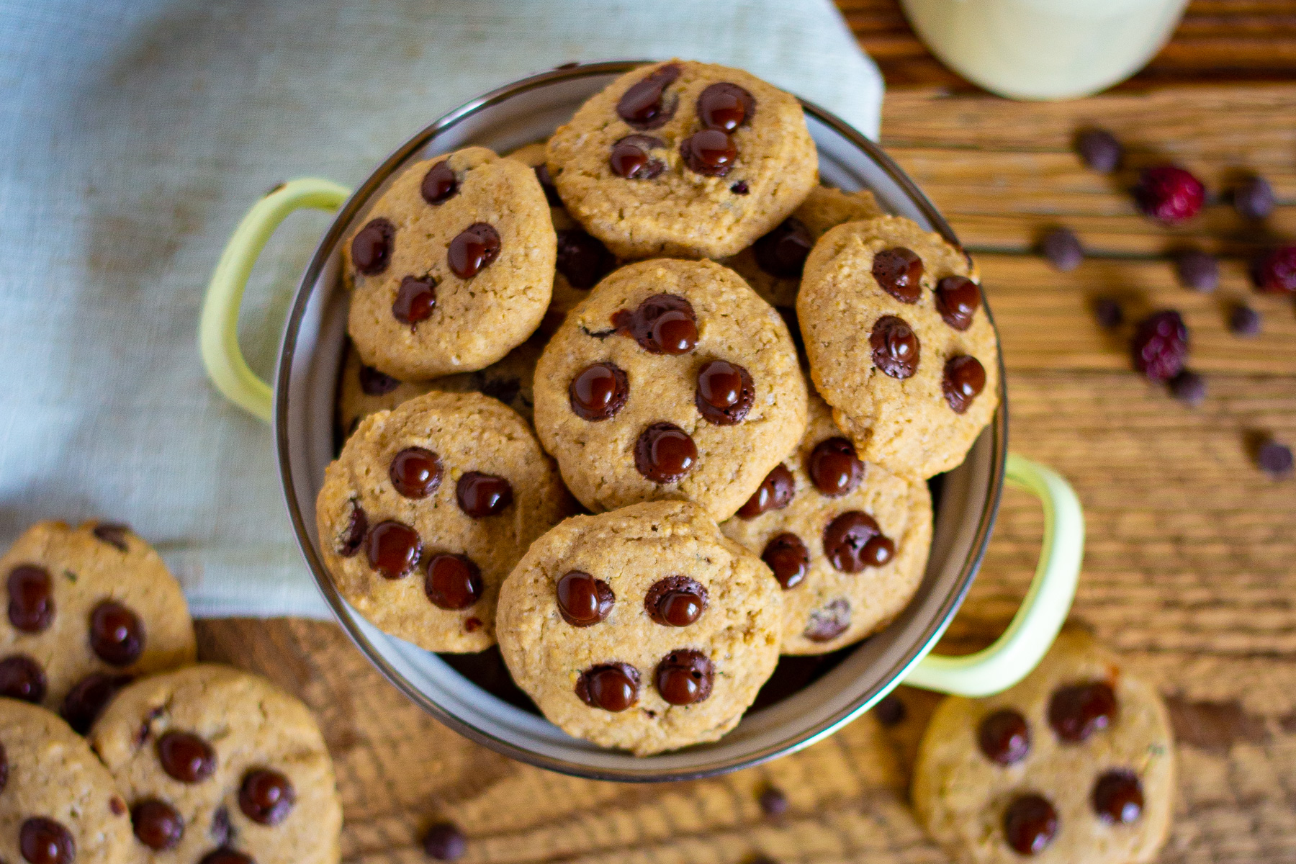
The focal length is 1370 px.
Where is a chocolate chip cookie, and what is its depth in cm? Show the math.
Pixel: (641, 626)
Edges: (499, 618), (777, 636)
Size in pixels = sqrt((777 - 499)^2 + (636 - 618)^2) = 279 px
True size ≈ 5.9 cm
Distance from the camera = focal length * true size / size in pixels = 1370 * 5.9 / 279 = 29.0 cm
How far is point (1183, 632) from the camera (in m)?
0.401
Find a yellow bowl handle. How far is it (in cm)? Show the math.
Pixel: (237, 281)
Edges: (217, 387), (289, 180)
Size in pixels = sqrt((289 - 217)^2 + (387 - 180)^2) = 219 px
True size ≈ 5.2 cm
Distance from the camera = focal length * true size / size in pixels = 1370 * 5.2 / 219 = 32.5 cm
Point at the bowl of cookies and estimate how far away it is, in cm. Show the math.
Pixel: (641, 423)
Edges: (226, 254), (1068, 591)
Size in pixels = sqrt((1068 - 226)^2 + (591 - 254)^2) = 907 px
True size ≈ 20.1 cm
Distance from the camera = focal length * true size / size in pixels = 1370 * 20.1 / 907 = 30.4 cm
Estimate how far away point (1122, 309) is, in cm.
40.9
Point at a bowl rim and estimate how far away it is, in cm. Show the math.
Pixel: (388, 666)
Edges: (310, 262), (927, 651)
Size in pixels = sqrt((927 - 310)^2 + (651 - 262)^2) = 729 px
True size ≈ 16.7 cm
Distance from the camera = focal length * true size / size in pixels = 1370 * 16.7 / 729 = 31.4 cm
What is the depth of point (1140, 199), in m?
0.411
